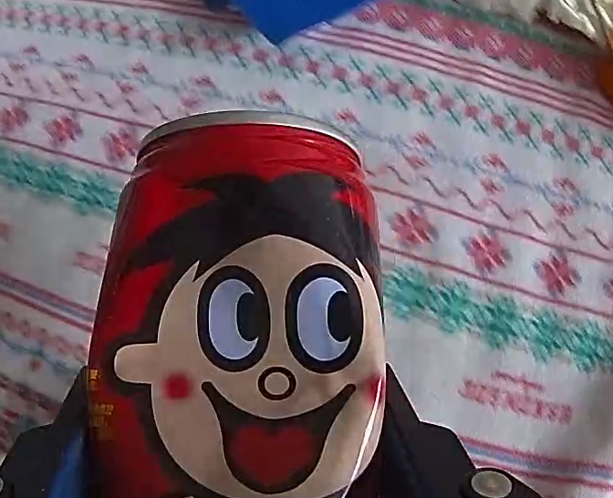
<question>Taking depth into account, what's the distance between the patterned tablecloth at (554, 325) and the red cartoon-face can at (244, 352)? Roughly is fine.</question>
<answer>5 inches</answer>
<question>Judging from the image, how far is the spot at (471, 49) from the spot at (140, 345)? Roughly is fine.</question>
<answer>8 inches</answer>
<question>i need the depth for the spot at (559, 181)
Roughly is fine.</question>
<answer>8 inches</answer>
